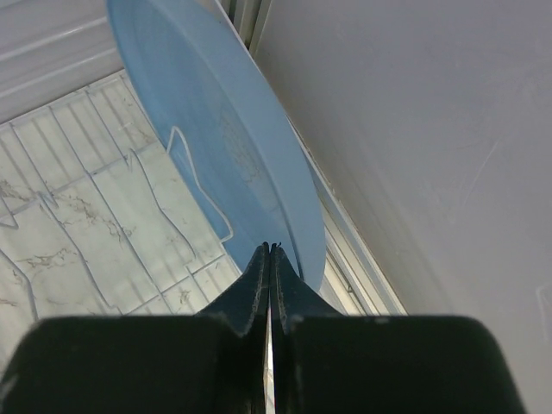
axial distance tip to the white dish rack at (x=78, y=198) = 10.6 cm
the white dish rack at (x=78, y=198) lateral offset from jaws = Left by 16.0 cm
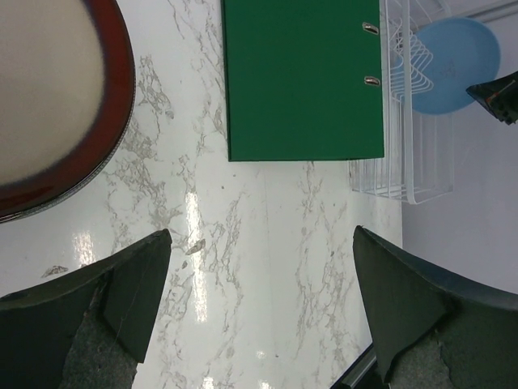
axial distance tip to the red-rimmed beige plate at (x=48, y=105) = 9.6 cm
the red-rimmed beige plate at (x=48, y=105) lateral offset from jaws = Left by 13.9 cm
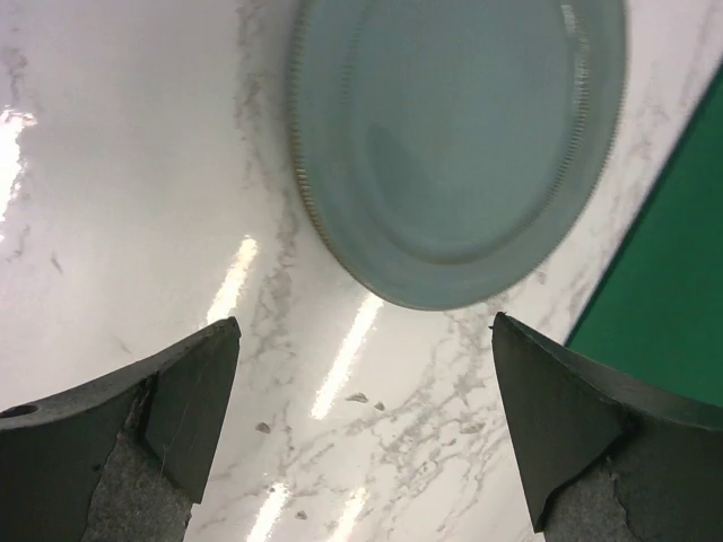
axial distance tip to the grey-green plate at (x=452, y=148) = 12.9 cm
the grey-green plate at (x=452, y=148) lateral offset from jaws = Right by 4.9 cm
